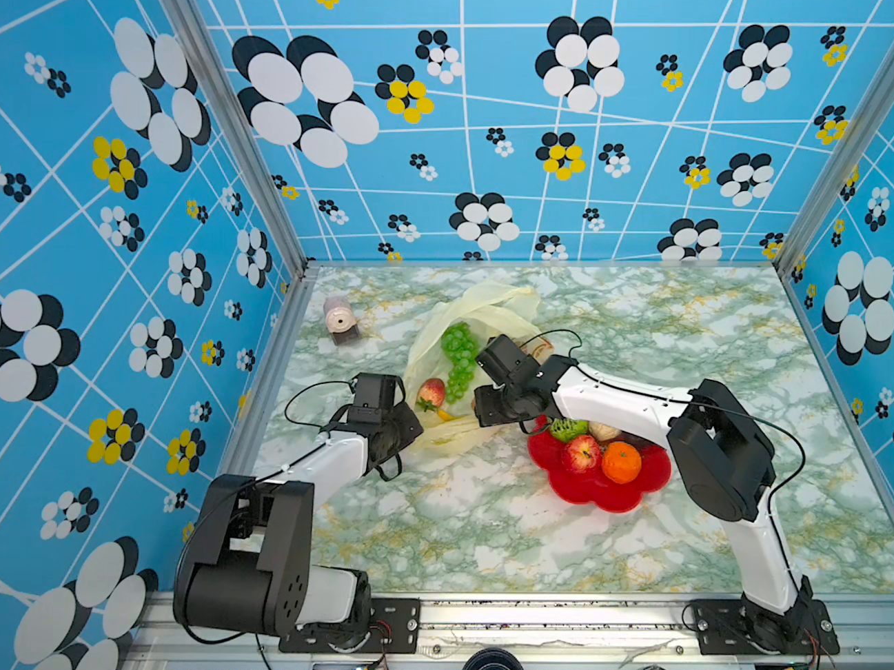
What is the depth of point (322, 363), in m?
1.053
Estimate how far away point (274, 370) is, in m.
1.060
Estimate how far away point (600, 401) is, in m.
0.620
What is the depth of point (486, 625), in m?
0.763
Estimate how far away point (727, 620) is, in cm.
75.0
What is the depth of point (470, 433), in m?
0.882
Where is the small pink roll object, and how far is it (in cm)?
(339, 314), 102.2 cm
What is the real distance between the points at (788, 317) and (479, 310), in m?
0.700
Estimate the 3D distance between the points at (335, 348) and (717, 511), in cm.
79.8
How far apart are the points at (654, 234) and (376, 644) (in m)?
0.982
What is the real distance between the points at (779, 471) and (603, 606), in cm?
39.8
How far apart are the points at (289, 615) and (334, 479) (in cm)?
15.0
